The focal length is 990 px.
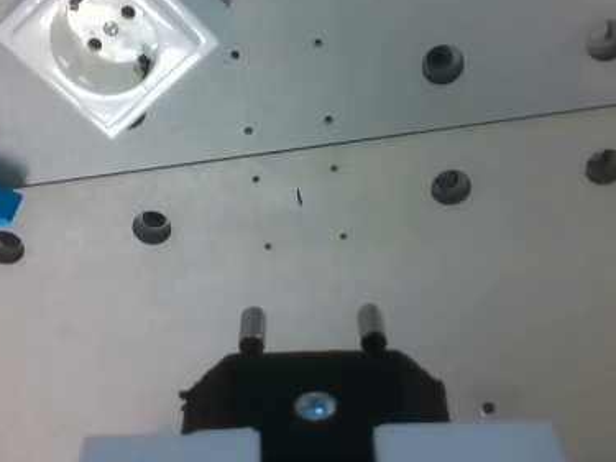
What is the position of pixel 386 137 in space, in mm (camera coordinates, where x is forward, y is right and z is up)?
(447, 34, 41)

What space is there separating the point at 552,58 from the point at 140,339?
0.746ft

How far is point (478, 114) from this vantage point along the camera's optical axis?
0.444 m

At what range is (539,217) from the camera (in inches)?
18.54

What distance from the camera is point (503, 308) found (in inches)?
19.47

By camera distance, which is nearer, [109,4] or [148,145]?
[109,4]

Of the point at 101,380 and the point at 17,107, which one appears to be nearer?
the point at 17,107

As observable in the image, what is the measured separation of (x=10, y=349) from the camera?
494mm

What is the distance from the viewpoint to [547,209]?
46.9 centimetres

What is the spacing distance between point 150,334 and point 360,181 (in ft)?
0.413

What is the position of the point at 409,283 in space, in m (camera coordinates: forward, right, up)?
(0.485, 0.048, -0.025)

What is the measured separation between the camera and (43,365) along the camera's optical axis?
49.9cm

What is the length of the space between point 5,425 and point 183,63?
0.234 meters

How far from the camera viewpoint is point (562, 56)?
0.434 metres

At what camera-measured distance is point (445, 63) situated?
43.2 centimetres

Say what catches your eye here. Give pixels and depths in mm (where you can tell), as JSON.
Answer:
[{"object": "white socket", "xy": [109, 35], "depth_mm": 387}, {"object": "black plug", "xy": [314, 392]}]

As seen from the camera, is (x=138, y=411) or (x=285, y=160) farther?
(x=138, y=411)

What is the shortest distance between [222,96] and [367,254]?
101 millimetres
